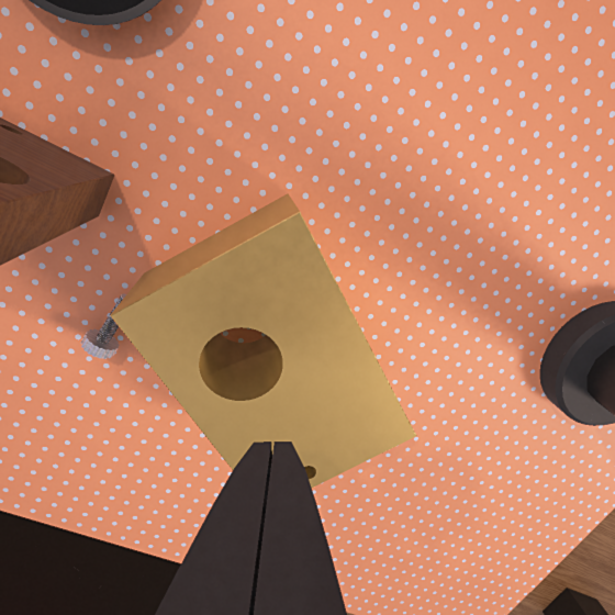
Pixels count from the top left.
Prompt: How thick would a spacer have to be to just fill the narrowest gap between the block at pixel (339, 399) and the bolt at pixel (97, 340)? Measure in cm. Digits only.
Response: 1.1

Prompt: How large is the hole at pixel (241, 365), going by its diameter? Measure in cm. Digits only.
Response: 3.9

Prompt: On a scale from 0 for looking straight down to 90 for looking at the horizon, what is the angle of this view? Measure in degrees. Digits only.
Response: 23

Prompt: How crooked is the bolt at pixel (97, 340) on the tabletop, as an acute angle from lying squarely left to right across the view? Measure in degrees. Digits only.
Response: 55

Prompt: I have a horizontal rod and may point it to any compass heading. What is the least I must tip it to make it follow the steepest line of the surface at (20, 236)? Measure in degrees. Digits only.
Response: 90

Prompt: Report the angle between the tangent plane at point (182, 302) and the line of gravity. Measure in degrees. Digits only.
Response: 90

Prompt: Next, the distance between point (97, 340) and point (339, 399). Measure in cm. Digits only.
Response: 14.1

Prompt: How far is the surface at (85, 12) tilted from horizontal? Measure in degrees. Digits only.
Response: 60

